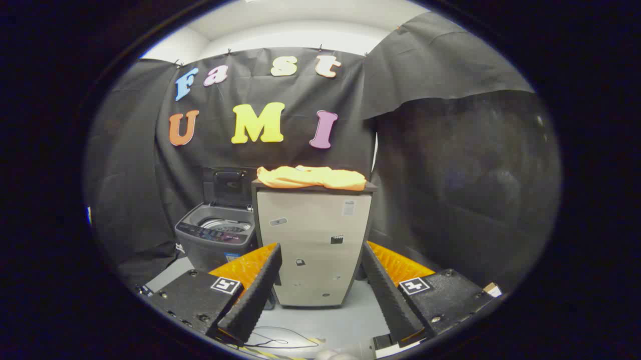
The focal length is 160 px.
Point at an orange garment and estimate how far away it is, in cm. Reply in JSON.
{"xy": [312, 177], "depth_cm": 48.6}
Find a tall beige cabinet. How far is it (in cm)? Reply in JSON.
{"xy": [312, 239], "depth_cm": 50.8}
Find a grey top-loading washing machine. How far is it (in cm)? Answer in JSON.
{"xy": [215, 235], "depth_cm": 46.8}
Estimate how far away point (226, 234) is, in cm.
48.7
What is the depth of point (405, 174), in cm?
77.3
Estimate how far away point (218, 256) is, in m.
0.441
